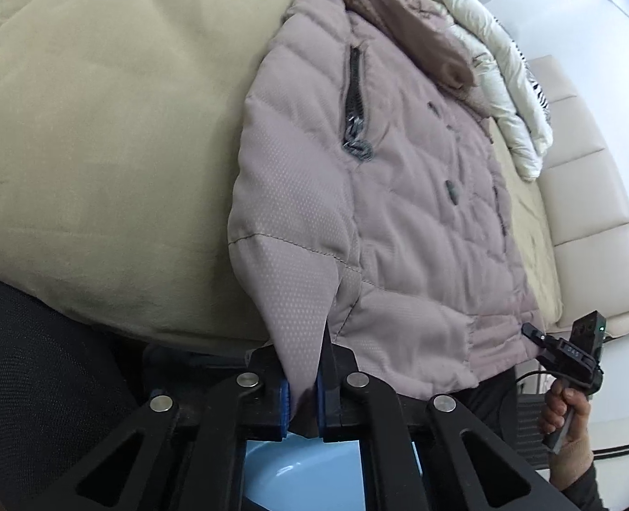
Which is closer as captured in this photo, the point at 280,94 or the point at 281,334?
the point at 281,334

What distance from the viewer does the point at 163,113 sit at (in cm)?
11.5

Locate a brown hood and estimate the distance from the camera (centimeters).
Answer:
(407, 28), 25.5 centimeters

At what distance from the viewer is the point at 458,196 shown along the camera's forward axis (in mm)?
243

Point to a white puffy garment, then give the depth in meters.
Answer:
[493,74], 0.651 meters

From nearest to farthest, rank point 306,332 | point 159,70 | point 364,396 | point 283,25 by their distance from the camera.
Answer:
point 364,396, point 306,332, point 159,70, point 283,25

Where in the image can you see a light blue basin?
(302, 479)

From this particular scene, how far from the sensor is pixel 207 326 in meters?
0.113

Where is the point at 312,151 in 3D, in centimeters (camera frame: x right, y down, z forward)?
(-0.1, -5.4, 14.1)

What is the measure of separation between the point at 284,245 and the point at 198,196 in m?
0.049

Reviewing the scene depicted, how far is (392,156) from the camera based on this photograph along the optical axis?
187mm

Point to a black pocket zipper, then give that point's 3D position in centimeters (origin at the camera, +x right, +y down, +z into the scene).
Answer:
(355, 106), at (2.9, -10.5, 18.0)

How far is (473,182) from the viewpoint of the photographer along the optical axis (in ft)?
0.937

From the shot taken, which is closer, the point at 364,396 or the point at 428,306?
the point at 364,396

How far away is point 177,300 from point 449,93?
0.454 m

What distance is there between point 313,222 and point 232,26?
164 mm

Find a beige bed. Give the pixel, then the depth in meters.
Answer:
(84, 142), 0.090 meters

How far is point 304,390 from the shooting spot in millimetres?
82

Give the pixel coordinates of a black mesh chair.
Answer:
[29,370]

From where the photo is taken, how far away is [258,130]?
11.9 cm

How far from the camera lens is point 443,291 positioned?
198 millimetres

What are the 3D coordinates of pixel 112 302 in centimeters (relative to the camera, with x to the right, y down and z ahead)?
(-8.2, 1.9, 9.3)

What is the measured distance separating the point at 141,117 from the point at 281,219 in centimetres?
8.9
